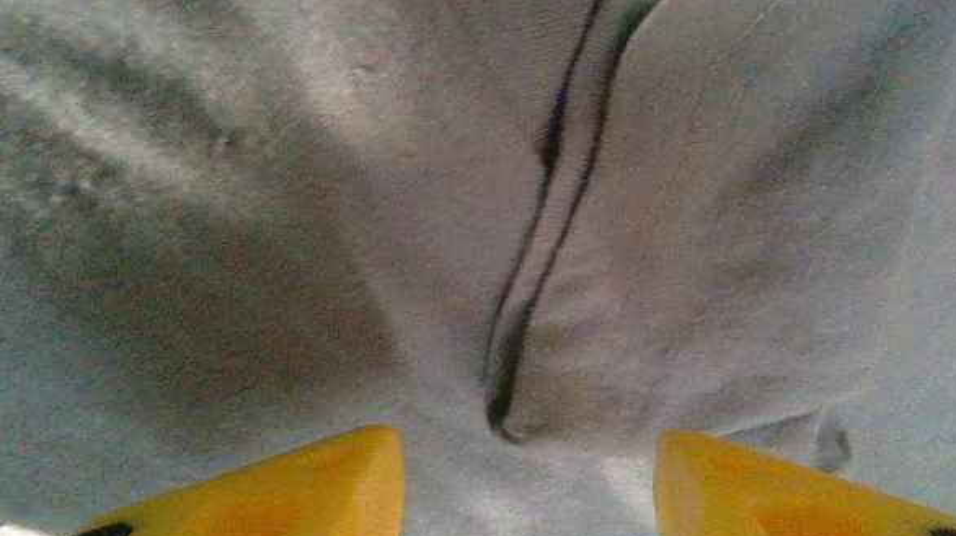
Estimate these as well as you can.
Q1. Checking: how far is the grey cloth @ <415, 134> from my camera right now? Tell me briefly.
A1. 8.6 centimetres.

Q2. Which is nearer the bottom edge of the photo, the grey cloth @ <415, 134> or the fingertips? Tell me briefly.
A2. The fingertips are nearer the bottom of the photo than the grey cloth @ <415, 134>.

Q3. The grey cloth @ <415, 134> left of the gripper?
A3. Yes

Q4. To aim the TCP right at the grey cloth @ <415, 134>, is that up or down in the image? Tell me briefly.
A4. Shift up, then it points at the grey cloth @ <415, 134>.

